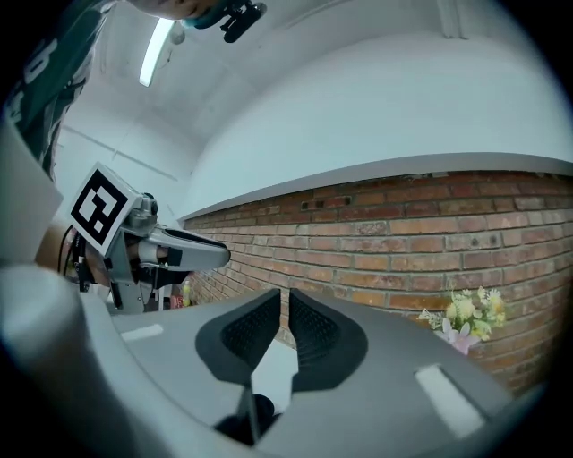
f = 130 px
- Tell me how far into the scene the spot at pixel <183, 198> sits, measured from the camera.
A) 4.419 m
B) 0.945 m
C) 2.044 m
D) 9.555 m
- C
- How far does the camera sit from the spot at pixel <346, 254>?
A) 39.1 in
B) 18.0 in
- B
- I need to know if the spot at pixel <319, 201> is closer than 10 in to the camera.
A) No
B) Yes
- A
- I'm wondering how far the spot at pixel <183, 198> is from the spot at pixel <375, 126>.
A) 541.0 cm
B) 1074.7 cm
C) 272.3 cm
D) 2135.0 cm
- C
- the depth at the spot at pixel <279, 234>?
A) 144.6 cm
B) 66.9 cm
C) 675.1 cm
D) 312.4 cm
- B
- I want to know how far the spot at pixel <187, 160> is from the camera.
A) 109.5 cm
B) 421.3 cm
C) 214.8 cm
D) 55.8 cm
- C
